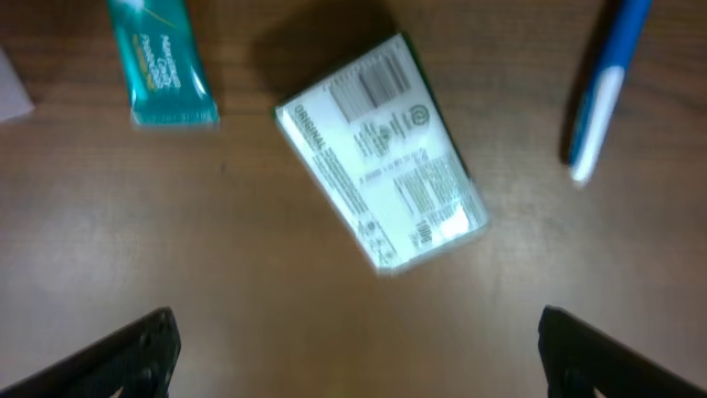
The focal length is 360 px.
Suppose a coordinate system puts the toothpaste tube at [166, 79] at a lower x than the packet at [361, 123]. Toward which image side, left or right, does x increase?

right

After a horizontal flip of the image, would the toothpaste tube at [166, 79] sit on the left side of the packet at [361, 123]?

no

